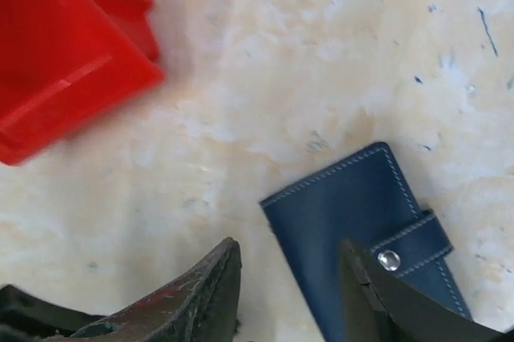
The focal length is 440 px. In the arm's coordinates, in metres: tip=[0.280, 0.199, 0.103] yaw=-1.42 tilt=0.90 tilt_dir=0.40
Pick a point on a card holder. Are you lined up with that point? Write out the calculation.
Card holder: pixel (353, 202)
Spot straight below the gripper: (336, 225)
Offset right in the image ~ 0.009 m
Offset up in the image ~ 0.012 m
Image right, in the arm's axes = (cos(yaw), sin(yaw)) = (cos(-1.42), sin(-1.42)) = (0.150, -0.989)
Image up, in the arm's axes = (-sin(yaw), cos(yaw)) = (0.989, 0.150)
Move = offset right * image right + offset up * image up = 0.009 * (0.150, -0.989) + 0.012 * (0.989, 0.150) = (0.013, -0.007) m
New position = tip + move = (0.280, 0.199) + (0.013, -0.007) = (0.293, 0.192) m
Distance to move = sqrt(0.013**2 + (-0.007)**2) = 0.015 m
Lined up (within 0.02 m)? 0.015 < 0.02, so yes
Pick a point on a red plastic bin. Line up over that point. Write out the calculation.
Red plastic bin: pixel (18, 49)
Spot straight below the gripper: (336, 225)
Offset right in the image ~ -0.211 m
Offset up in the image ~ 0.107 m
Image right, in the arm's axes = (cos(yaw), sin(yaw)) = (cos(-1.42), sin(-1.42)) = (0.150, -0.989)
Image up, in the arm's axes = (-sin(yaw), cos(yaw)) = (0.989, 0.150)
Move = offset right * image right + offset up * image up = -0.211 * (0.150, -0.989) + 0.107 * (0.989, 0.150) = (0.074, 0.225) m
New position = tip + move = (0.280, 0.199) + (0.074, 0.225) = (0.354, 0.424) m
Distance to move = sqrt(0.074**2 + 0.225**2) = 0.237 m
Lined up to begin with (within 0.02 m)? 0.237 >= 0.02, so no
